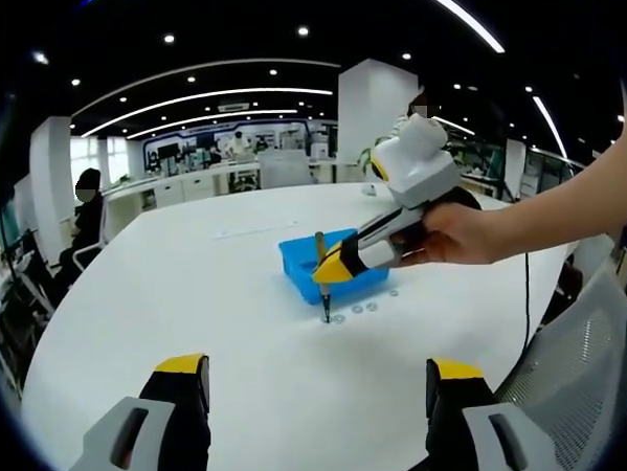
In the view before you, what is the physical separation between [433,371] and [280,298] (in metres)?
0.269

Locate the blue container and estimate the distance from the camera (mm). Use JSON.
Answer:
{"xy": [360, 285], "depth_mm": 338}

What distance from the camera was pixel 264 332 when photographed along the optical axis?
0.258 meters

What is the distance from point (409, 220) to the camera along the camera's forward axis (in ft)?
0.575

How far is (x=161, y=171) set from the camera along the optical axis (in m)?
4.027

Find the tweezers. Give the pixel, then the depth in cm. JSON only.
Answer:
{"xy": [326, 299], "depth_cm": 26.0}

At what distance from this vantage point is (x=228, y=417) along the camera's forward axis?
0.146 meters

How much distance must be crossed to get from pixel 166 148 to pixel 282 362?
17.575ft

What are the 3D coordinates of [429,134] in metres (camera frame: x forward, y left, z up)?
(0.150, -0.094, 0.085)

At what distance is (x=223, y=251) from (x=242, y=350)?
28.3 cm

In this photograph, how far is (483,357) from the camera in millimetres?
185

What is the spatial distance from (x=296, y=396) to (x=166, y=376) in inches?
6.10

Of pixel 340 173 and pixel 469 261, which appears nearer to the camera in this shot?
pixel 469 261

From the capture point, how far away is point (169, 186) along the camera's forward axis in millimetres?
2128

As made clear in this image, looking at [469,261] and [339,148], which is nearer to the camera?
[469,261]

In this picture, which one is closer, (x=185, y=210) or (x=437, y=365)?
(x=437, y=365)

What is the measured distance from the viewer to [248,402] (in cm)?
16.5

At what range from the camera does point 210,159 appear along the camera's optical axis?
4.413 m

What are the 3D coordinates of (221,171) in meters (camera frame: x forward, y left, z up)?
(2.408, 1.101, 0.782)
